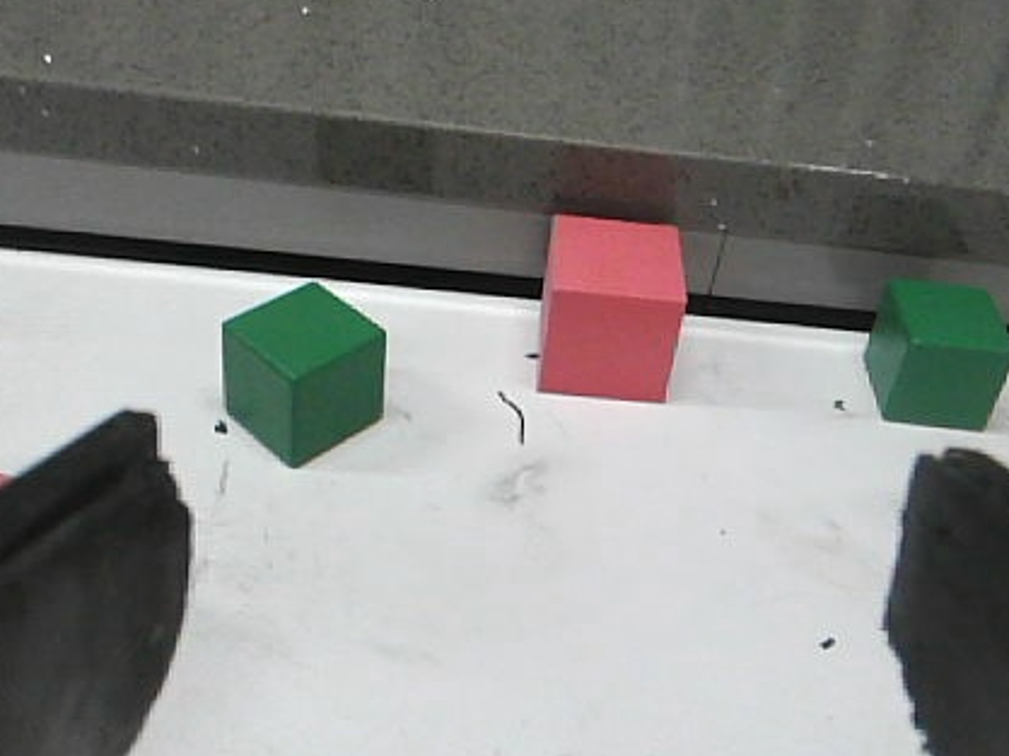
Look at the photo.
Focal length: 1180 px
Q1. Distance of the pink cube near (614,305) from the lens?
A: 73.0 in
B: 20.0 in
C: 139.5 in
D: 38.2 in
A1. B

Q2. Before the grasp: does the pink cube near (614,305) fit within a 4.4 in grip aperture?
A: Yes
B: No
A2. A

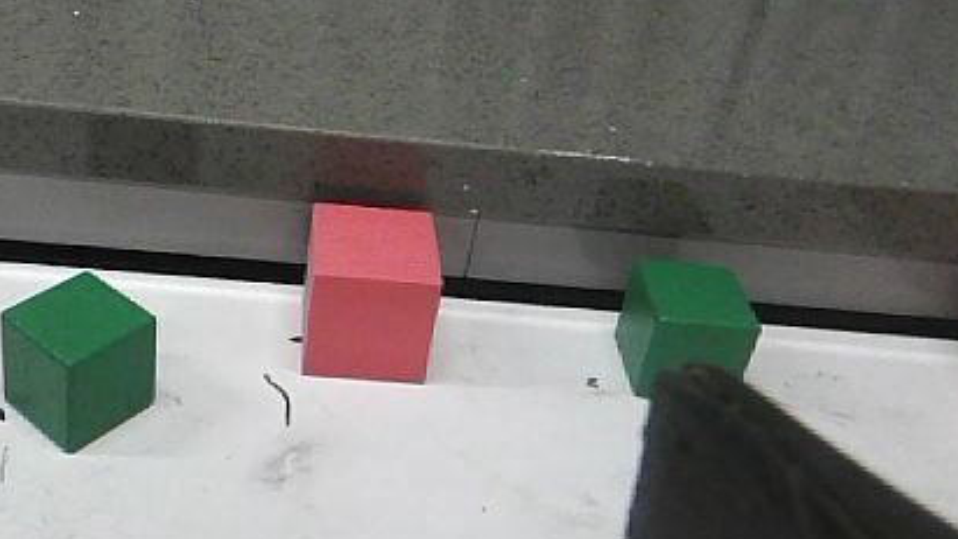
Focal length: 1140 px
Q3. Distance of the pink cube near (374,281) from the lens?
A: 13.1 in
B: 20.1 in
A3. B

